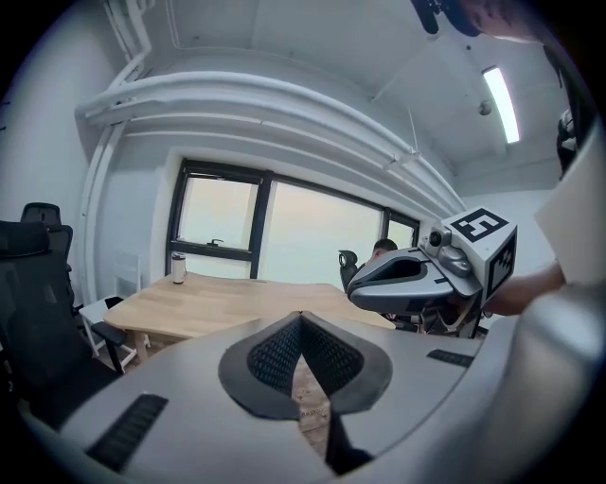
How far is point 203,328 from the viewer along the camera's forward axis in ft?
1.494

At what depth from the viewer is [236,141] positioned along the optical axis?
1.015 metres

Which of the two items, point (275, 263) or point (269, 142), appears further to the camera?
point (275, 263)

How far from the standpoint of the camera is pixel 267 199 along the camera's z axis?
1432 mm

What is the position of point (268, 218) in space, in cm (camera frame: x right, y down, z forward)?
(-32.3, -25.4, 147.2)

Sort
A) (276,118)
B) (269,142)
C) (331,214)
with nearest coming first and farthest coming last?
(276,118)
(269,142)
(331,214)

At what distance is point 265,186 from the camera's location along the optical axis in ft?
4.616

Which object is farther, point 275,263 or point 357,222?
point 357,222

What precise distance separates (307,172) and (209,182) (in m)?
1.021

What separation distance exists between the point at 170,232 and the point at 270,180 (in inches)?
46.08

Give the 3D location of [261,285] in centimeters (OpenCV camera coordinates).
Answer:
(-29.8, 34.0, 109.8)

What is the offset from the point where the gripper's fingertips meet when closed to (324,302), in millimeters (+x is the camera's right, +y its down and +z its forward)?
(160, 348, 786)

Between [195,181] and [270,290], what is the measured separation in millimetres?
1364

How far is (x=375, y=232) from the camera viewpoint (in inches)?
72.18

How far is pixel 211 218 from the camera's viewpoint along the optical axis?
133.3 centimetres

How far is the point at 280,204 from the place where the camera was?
1503mm

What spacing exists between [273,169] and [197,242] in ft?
3.559

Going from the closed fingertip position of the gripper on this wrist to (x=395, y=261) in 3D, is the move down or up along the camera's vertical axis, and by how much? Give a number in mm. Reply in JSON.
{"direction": "up", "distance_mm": 32}

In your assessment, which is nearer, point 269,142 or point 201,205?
point 269,142

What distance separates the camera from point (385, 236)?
1.789m

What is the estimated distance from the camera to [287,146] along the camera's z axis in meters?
1.088

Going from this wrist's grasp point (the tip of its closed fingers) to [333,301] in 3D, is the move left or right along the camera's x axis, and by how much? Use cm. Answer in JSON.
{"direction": "right", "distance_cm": 23.5}

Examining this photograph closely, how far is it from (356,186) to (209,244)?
1.635 meters

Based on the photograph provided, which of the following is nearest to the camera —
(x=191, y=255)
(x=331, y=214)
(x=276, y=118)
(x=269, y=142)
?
(x=276, y=118)

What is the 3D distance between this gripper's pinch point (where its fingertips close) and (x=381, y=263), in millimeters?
101

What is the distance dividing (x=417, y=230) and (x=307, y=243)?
6.436ft

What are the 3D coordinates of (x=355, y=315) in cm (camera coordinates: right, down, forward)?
(33.0, 42.5, 74.8)
